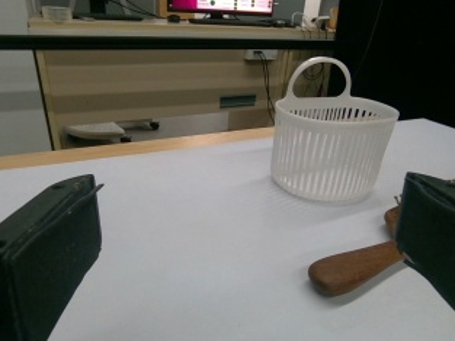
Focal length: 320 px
**Grasp planning: width of the basket?
(A) 891 mm
(B) 457 mm
(C) 120 mm
(D) 234 mm**
C

**Next, the distance between the brush handle at [348, 269] and the basket at [335, 129].
(A) 226 mm
(B) 132 mm
(C) 77 mm**
B

**Of the basket and the brush handle, which lies nearer to the camera?
(A) the basket
(B) the brush handle**
B

